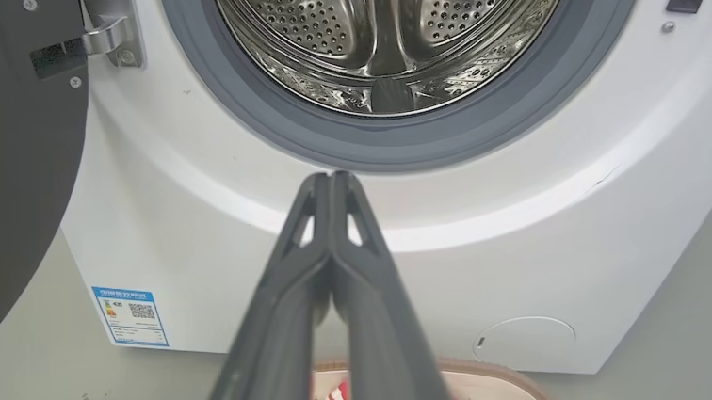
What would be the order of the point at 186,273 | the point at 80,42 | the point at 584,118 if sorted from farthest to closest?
the point at 186,273, the point at 584,118, the point at 80,42

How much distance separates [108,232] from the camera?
44.7 centimetres

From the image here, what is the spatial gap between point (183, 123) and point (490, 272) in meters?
0.33

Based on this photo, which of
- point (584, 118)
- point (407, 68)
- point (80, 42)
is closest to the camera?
point (80, 42)

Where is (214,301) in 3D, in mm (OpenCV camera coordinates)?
(-157, 112, 515)

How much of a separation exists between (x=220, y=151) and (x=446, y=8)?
0.48m

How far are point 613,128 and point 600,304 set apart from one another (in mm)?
213

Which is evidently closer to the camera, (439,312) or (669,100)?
(669,100)

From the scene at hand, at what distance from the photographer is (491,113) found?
39.2cm

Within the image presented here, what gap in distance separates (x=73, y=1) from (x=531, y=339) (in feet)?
1.80

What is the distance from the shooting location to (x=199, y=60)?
13.84 inches

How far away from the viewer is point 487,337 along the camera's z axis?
0.55 metres

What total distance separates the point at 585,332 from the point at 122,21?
1.828 feet

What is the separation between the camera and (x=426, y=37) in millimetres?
739

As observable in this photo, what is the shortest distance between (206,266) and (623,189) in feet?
1.30

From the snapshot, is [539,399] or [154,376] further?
[154,376]

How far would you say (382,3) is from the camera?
0.70 meters

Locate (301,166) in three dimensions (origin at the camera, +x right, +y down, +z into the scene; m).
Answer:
(-0.050, -0.031, 0.416)

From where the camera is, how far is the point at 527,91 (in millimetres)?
372

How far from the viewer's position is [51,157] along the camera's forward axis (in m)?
0.30

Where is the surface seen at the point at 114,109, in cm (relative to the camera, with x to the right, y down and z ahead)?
(-19.9, -7.4, 36.6)

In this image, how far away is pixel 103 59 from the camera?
34.4 centimetres

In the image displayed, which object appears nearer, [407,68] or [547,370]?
[547,370]
